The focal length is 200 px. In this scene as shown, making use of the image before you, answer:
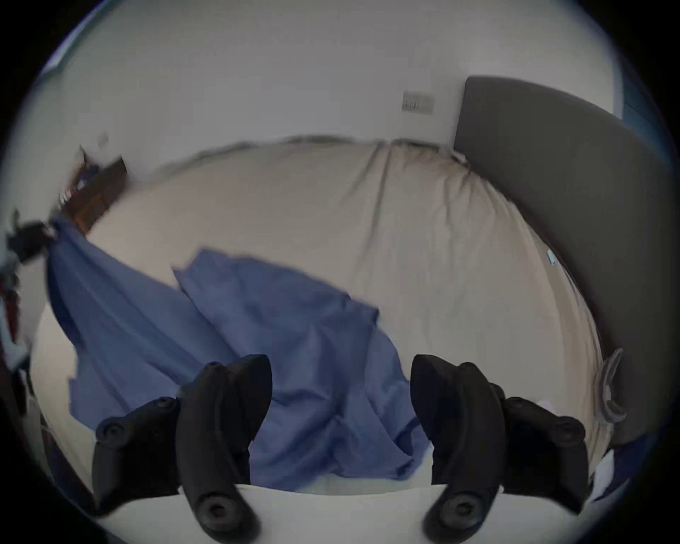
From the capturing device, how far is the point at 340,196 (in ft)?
1.639

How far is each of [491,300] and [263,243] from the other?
0.444m

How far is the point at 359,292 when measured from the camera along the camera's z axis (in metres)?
0.306

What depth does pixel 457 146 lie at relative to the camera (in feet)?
2.729

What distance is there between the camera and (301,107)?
2.545 feet

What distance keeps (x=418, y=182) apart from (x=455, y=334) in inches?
19.97

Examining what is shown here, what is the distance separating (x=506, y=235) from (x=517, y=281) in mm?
170

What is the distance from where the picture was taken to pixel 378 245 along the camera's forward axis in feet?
1.226

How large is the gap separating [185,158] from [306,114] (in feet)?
2.599

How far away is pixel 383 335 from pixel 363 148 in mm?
881

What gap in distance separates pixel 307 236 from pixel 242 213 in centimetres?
21.0

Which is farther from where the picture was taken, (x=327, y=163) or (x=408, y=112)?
(x=408, y=112)

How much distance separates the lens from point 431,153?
0.853 m

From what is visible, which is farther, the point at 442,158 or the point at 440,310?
the point at 442,158

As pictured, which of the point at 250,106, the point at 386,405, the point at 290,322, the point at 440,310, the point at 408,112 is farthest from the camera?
the point at 408,112

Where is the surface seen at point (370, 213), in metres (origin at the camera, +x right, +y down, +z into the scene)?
(0.071, -0.136, 0.445)

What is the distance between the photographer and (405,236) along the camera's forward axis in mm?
393

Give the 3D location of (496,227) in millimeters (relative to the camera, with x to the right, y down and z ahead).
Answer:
(427, -122, 434)

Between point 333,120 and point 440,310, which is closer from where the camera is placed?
point 440,310

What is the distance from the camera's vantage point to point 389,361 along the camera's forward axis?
0.731 feet

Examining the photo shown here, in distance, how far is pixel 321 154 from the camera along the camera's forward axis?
75.1 centimetres

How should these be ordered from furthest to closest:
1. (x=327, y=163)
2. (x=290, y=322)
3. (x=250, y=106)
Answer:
(x=250, y=106)
(x=327, y=163)
(x=290, y=322)

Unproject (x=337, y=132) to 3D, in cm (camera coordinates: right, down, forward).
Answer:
(-1.2, -73.6, 89.6)
